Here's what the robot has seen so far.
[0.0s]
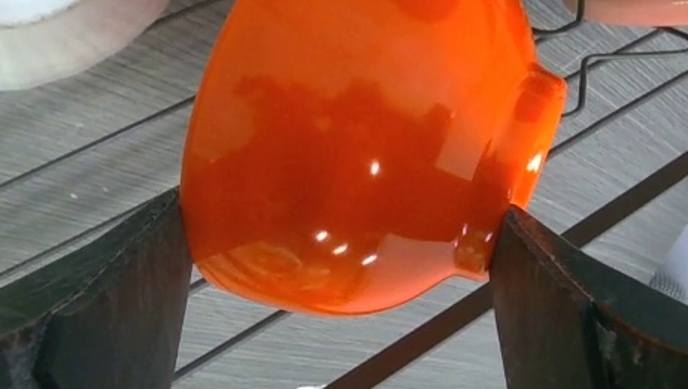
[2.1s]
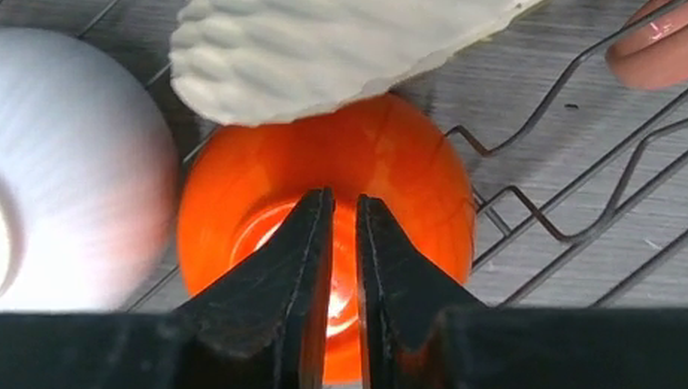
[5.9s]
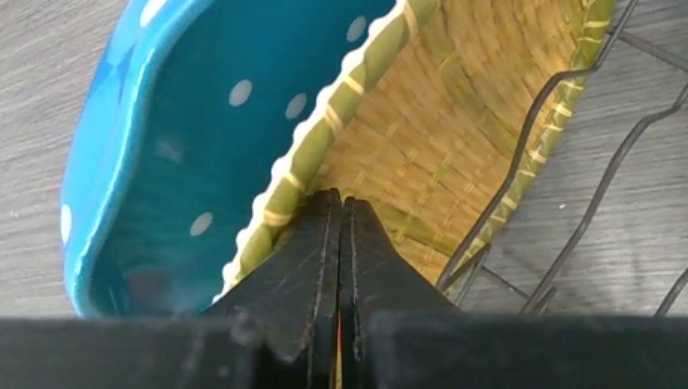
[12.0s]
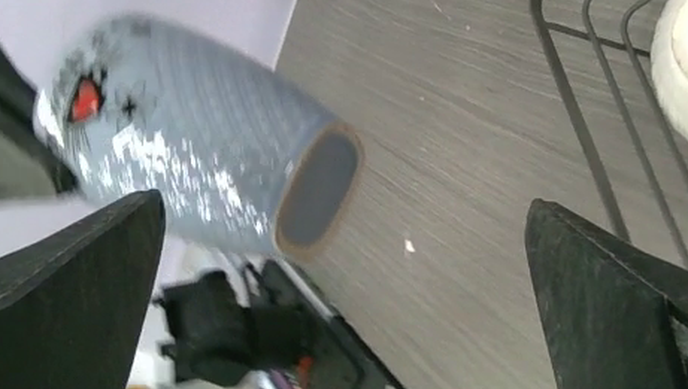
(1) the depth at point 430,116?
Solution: about 54.5 cm
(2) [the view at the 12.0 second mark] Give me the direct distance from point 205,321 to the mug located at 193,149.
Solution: about 41.5 cm
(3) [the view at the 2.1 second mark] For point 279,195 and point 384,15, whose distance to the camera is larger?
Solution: point 279,195
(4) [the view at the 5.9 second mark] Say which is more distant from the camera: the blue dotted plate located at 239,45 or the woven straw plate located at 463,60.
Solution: the woven straw plate
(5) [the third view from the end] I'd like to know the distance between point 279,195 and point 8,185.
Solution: about 7.9 cm
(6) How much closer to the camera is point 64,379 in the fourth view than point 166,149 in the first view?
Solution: 15.4 cm
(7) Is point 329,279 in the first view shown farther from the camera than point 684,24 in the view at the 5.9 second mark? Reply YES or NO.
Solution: NO
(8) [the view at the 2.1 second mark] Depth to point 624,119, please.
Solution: about 26.2 cm
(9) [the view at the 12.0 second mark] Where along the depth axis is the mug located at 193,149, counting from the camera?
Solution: about 18.0 cm
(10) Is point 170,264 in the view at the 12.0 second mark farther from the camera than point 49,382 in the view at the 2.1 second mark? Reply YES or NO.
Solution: YES
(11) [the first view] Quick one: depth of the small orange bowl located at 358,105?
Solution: about 11.5 cm
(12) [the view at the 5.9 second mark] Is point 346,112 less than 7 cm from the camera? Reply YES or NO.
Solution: NO
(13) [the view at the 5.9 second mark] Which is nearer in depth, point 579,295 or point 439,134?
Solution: point 439,134
